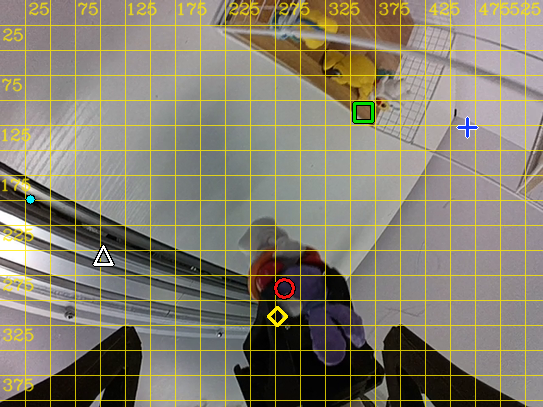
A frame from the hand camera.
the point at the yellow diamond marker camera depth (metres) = 0.155
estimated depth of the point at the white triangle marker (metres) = 0.220
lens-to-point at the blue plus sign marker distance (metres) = 0.771
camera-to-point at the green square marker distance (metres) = 0.373
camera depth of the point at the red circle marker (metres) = 0.165
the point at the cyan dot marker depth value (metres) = 0.167
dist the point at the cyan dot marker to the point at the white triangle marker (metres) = 0.080
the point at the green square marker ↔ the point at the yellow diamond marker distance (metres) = 0.315
